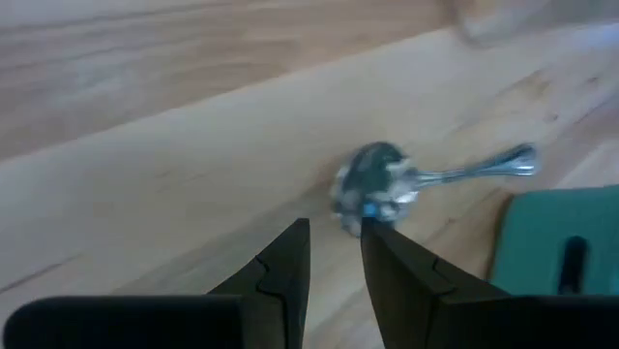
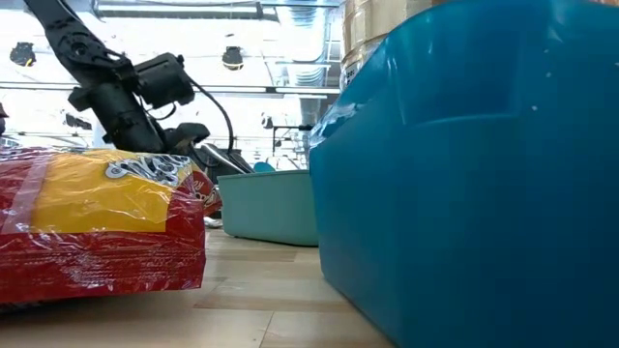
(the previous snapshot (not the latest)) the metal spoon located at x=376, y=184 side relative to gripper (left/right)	right
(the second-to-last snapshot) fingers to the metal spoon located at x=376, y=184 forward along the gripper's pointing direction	0.5 inches
